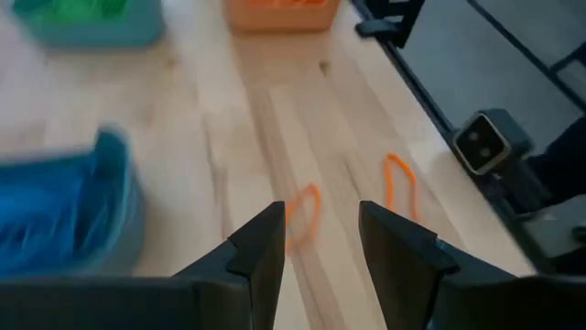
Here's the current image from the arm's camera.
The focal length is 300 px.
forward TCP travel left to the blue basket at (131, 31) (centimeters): 25.6
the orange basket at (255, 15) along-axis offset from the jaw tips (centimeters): 29.5
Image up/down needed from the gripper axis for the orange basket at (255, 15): up
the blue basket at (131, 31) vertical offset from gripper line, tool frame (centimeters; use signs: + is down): -8.6
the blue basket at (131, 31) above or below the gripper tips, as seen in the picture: above
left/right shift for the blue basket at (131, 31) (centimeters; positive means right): -19.1
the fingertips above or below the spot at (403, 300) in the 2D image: above
